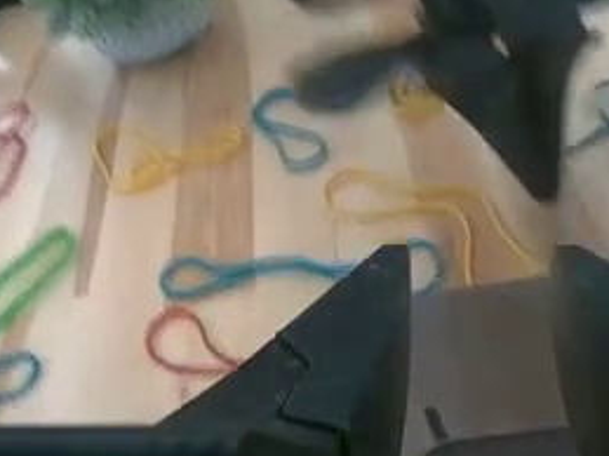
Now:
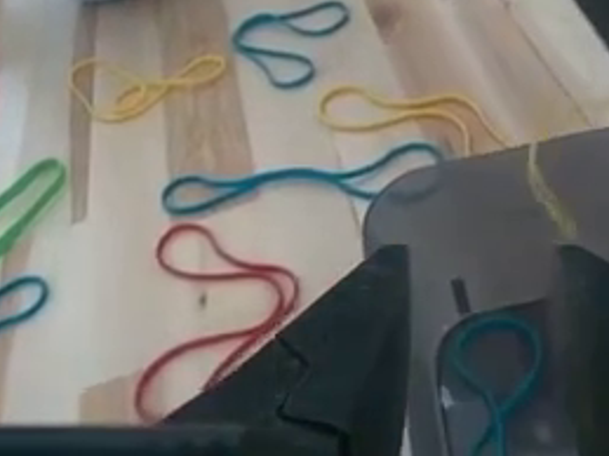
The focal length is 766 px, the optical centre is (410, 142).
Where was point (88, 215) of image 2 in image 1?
[89, 291]
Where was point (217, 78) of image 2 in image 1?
[232, 154]
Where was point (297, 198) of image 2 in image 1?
[291, 293]
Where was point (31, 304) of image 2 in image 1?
[22, 384]
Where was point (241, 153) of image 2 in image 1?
[243, 237]
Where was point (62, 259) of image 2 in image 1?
[58, 337]
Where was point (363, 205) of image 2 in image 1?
hidden
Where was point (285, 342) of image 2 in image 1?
on the gripper
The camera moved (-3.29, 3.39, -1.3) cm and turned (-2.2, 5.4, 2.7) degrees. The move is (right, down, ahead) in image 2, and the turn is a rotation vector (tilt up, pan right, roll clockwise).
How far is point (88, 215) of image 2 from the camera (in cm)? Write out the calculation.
Match in image 1: (89, 291)
Lens distortion: small
Without the rotation = (89, 291) rotated by (2.2, -5.4, -2.7) degrees = (10, 284)
Shift in x = 10 - 88 = -78 px
Pixels from centre = 10 - 410 = -400 px
Depth = (focal length * move right - pixels from centre * move ahead) / shift = (766 * (-3.29) - (-400) * (-1.3)) / (-78) = (-2520.14 - 520) / (-78) = -3040.14 / (-78) = 39.0 cm
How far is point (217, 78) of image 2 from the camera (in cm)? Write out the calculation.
Match in image 1: (232, 154)
Lens distortion: small
Without the rotation = (232, 154) rotated by (2.2, -5.4, -2.7) degrees = (154, 135)
Shift in x = 154 - 217 = -63 px
Pixels from centre = 154 - 410 = -256 px
Depth = (focal length * move right - pixels from centre * move ahead) / shift = (766 * (-3.29) - (-256) * (-1.3)) / (-63) = (-2520.14 - 332.8) / (-63) = -2852.94 / (-63) = 45.3 cm
